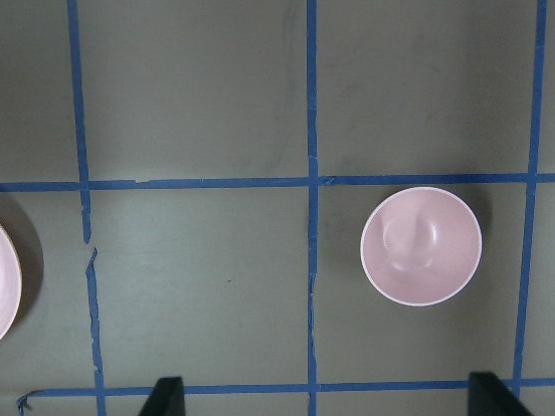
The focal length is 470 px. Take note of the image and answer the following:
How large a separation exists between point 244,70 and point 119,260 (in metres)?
0.246

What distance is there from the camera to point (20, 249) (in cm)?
51.4

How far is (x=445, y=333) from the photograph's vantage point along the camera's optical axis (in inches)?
20.71

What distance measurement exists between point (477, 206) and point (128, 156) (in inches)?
14.98

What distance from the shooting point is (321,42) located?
19.02 inches

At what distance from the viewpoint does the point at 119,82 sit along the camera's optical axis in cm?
49.0

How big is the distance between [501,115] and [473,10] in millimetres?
111

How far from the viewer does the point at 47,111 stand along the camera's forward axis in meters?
0.494

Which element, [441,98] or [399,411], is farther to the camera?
[399,411]

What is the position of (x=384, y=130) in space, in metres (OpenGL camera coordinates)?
(0.114, 0.083, -0.495)

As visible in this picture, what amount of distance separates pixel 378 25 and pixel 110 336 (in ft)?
1.459

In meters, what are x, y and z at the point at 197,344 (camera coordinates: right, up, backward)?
(-0.091, -0.155, -0.528)

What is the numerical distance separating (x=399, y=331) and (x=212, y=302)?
0.703 feet

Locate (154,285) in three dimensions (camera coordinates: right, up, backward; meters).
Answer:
(-0.136, -0.087, -0.519)

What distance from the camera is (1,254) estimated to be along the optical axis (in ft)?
1.668

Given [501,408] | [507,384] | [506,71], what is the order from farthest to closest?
[507,384] > [506,71] > [501,408]

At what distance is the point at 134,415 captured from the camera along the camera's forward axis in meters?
0.541

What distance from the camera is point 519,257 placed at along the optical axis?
0.514 m

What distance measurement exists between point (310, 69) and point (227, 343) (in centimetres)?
31.3

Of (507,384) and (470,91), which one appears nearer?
(470,91)

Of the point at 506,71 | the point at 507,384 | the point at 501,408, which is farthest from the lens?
the point at 507,384

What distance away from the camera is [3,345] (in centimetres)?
52.9

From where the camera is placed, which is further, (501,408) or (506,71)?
(506,71)
